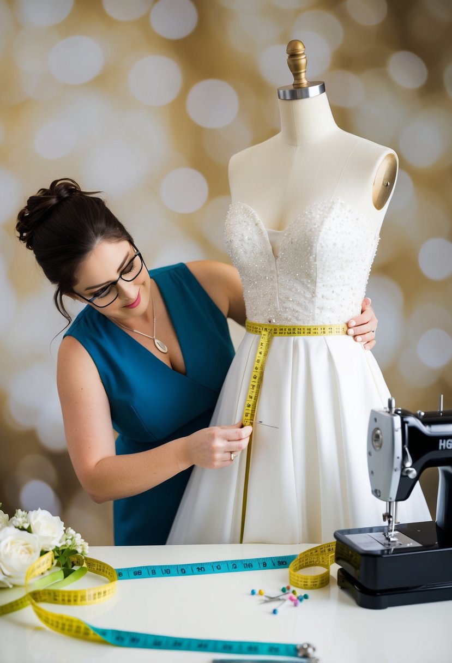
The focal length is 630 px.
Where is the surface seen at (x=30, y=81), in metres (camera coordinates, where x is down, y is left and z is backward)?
(-1.01, 0.79, -2.54)

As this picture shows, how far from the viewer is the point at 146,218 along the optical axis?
8.75 ft

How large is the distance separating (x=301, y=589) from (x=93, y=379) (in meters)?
0.80

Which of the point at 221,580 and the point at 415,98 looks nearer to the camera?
the point at 221,580

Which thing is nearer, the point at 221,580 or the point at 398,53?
the point at 221,580

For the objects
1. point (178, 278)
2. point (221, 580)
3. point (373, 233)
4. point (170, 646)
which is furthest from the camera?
point (178, 278)

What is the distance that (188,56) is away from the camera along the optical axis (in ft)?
8.62

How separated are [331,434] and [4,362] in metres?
1.62

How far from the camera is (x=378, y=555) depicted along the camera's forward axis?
1.18m

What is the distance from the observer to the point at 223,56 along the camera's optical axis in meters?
2.63

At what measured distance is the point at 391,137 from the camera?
2623 mm

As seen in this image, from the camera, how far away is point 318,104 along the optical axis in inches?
63.3

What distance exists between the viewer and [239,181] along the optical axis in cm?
178

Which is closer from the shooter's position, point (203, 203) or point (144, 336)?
point (144, 336)

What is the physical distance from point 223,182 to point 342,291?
128 cm

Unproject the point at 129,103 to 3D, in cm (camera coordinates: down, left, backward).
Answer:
(-95, 40, -261)

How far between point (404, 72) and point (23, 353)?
6.41 feet

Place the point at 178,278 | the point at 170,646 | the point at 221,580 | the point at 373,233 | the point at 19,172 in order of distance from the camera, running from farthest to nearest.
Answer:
the point at 19,172 > the point at 178,278 > the point at 373,233 > the point at 221,580 > the point at 170,646

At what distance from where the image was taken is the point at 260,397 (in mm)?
1588

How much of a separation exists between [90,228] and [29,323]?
114 cm

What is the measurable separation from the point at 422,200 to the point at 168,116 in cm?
113

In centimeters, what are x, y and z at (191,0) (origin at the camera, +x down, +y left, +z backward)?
(-137, 14, -260)

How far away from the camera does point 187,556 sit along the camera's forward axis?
4.70ft
